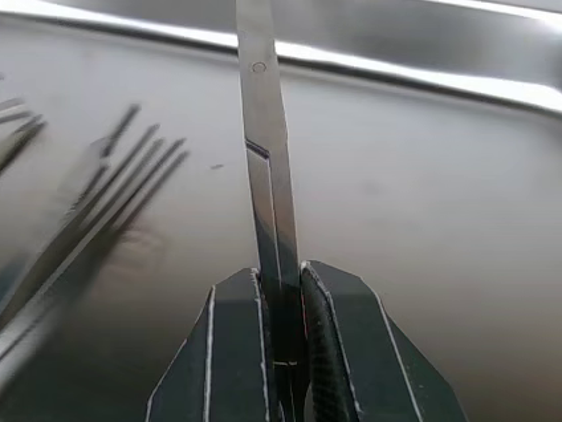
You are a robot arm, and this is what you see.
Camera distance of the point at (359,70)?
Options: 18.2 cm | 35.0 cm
18.2 cm
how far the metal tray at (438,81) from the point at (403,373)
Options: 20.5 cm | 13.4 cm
13.4 cm
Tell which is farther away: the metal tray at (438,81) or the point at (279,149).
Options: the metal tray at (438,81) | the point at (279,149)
the metal tray at (438,81)
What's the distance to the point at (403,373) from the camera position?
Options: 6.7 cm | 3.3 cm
6.7 cm
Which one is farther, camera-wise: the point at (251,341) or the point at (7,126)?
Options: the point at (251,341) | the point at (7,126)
the point at (7,126)
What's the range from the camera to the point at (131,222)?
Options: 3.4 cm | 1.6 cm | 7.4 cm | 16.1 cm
16.1 cm
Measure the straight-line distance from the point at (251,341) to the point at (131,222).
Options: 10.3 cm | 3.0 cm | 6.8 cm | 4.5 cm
10.3 cm
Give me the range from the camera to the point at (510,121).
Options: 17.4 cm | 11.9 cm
17.4 cm
